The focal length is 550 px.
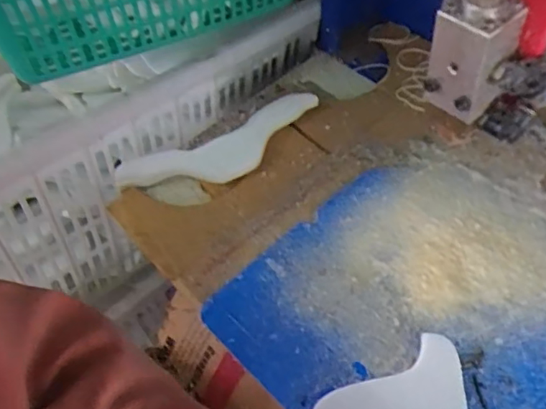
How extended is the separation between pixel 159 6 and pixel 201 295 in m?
0.31

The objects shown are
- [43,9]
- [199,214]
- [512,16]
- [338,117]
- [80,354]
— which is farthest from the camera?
[338,117]

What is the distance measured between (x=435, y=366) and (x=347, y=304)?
99mm

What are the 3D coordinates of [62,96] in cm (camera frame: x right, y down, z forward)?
(-33.2, -17.0, 86.1)

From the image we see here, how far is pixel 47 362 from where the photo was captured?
37.5cm

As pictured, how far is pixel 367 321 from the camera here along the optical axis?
0.53 metres

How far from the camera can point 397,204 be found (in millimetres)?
597

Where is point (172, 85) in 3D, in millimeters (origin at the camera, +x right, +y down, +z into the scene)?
(-112, -134, 612)

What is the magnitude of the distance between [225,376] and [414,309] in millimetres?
203

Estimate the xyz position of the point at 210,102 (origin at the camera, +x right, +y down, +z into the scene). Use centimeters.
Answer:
(-8.8, -14.4, 77.7)

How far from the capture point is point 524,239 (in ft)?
1.85

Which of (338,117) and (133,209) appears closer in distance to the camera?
(133,209)

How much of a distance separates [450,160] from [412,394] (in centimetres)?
28.5

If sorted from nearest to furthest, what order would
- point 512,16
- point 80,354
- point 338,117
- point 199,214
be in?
point 512,16, point 80,354, point 199,214, point 338,117

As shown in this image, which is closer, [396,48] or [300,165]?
[300,165]

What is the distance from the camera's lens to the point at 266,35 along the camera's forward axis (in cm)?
69.6

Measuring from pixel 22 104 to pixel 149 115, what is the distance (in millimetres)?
358

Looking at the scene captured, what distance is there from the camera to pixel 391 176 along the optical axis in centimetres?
62.6

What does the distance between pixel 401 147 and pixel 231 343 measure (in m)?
0.31

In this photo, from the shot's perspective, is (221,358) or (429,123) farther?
(429,123)

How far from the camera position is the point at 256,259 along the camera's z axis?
57.6 cm

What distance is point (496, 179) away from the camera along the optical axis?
0.62 metres

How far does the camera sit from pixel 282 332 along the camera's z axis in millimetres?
526
